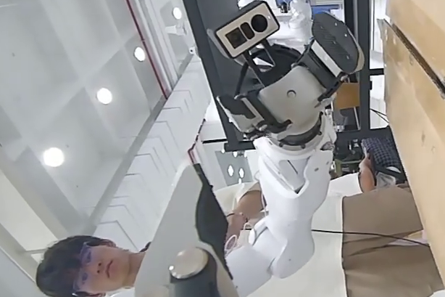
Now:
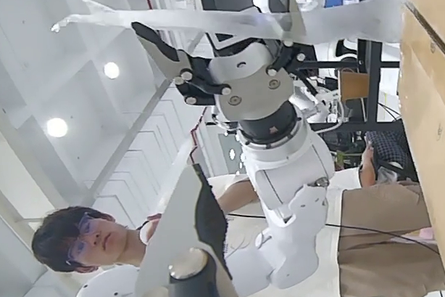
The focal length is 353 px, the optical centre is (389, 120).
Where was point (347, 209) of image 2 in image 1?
[348, 215]
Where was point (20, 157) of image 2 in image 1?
[19, 189]
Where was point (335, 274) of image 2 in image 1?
[342, 280]
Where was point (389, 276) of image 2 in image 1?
[394, 278]
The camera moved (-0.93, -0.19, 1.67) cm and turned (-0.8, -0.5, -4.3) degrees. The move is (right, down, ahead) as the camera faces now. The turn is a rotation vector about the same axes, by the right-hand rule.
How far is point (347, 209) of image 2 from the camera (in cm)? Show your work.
In image 1: (348, 215)
Lens distortion: small
Corrected for the turn = (348, 215) rotated by (0.8, 0.5, 4.3) degrees = (344, 206)
Shift in x = 344 - 347 = -3 px, too small to triangulate
Estimated depth ≈ 98.9 cm
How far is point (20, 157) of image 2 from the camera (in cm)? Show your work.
In image 1: (19, 189)
Lens distortion: too large to triangulate
Estimated depth ≈ 317.7 cm
